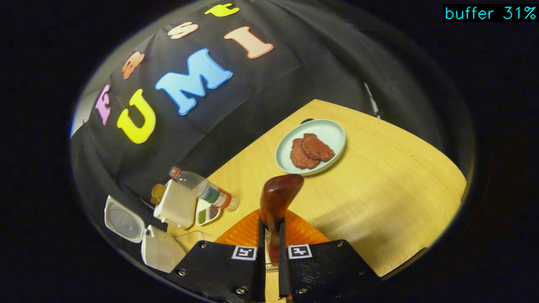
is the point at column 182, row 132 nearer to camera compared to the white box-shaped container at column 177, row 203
No.
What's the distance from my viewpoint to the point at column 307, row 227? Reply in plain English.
97 mm or so.
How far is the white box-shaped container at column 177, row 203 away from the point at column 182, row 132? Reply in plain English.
Approximately 439 mm.
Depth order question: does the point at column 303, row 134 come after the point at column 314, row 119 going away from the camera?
No.
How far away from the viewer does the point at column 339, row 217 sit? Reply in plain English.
Maybe 186 mm.
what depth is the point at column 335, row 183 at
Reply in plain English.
About 243 mm from the camera.
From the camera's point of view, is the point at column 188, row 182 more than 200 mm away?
Yes.
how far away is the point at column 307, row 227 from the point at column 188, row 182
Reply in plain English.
About 311 mm, straight-line.
